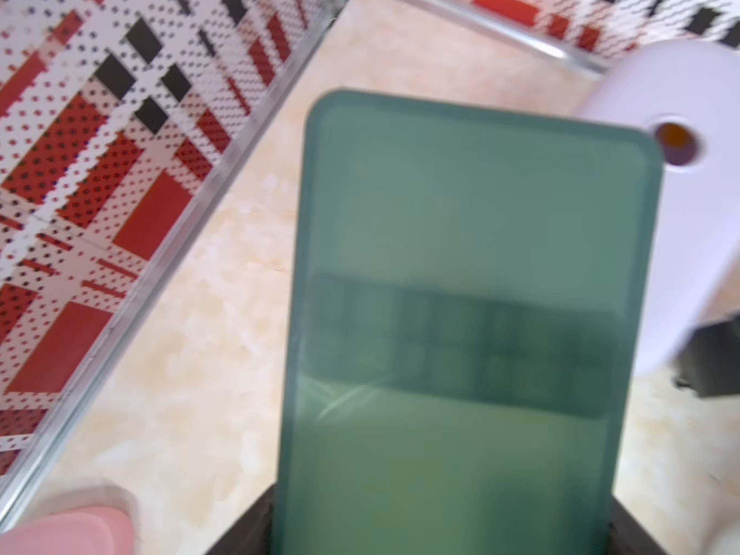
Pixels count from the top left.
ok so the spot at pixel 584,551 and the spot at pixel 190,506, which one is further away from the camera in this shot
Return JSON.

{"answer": "spot at pixel 190,506"}

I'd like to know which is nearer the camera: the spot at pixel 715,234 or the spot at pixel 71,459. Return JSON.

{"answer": "spot at pixel 715,234"}

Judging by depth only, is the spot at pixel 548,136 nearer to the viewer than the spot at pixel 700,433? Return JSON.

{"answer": true}

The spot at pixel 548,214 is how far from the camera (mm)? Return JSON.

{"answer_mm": 63}

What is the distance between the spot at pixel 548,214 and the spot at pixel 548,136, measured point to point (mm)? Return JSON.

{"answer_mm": 13}

